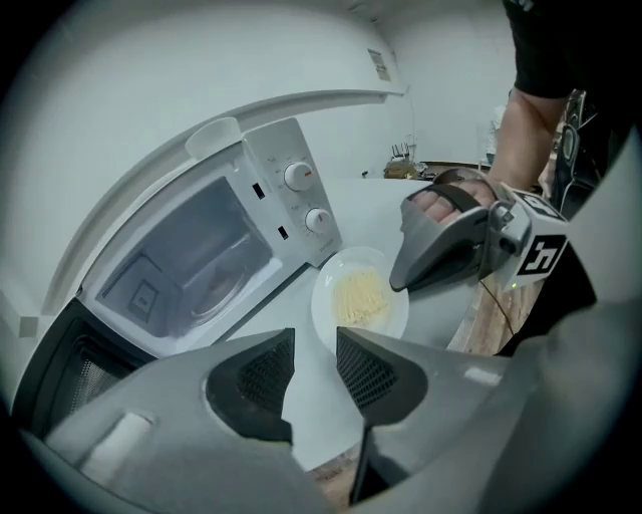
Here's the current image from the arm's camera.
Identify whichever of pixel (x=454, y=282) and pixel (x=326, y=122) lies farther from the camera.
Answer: pixel (x=326, y=122)
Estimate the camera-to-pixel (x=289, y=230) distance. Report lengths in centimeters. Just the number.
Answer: 25.1
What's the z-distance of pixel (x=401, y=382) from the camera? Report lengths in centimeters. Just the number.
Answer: 4.5
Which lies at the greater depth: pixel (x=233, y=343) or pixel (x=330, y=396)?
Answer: pixel (x=330, y=396)
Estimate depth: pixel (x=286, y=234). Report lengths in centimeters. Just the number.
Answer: 26.4
